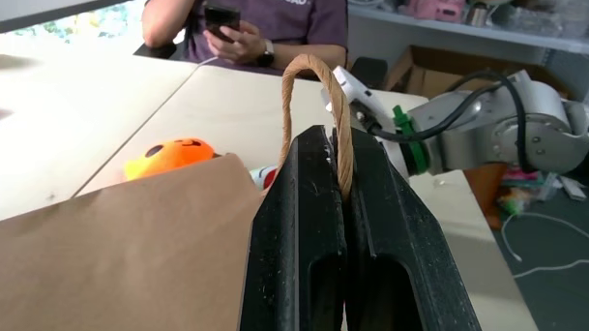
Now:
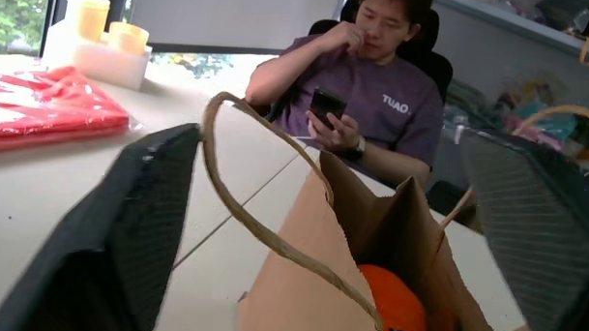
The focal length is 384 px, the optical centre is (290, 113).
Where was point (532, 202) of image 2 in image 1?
on the gripper
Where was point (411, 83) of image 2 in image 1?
out of view
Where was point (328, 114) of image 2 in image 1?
[221, 28]
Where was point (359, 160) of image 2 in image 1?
[272, 63]
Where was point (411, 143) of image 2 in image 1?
[320, 32]
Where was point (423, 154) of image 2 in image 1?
[333, 38]
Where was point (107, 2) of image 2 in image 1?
out of view
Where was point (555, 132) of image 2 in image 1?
out of view
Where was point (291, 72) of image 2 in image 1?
[183, 1]
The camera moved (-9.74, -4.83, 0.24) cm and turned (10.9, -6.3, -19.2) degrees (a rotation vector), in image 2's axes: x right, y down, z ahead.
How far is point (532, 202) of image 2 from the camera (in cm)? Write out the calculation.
In image 1: it moves with the camera, so can't triangulate
Estimated depth ≈ 7.3 cm
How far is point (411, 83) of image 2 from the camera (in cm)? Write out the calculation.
In image 1: out of view, so can't triangulate
Estimated depth ≈ 105.1 cm
